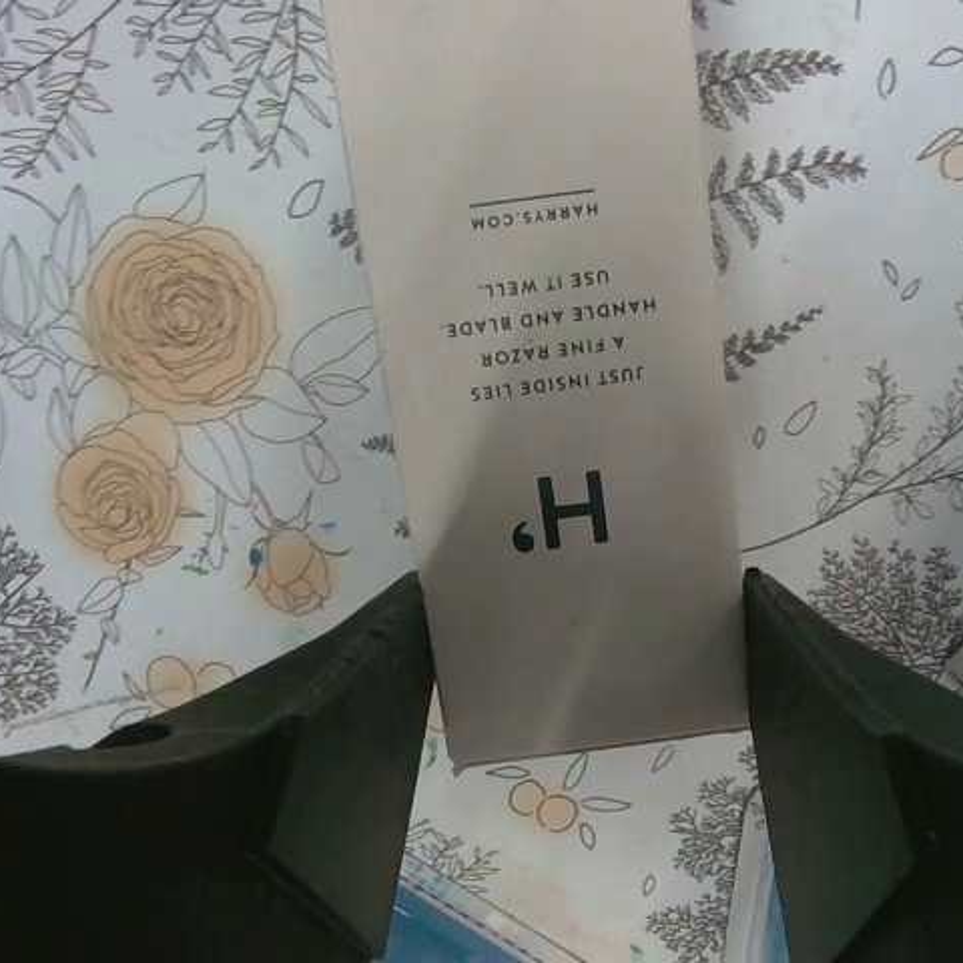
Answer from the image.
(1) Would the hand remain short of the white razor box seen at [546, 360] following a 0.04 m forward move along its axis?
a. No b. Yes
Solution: a
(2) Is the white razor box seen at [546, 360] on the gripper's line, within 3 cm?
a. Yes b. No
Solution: b
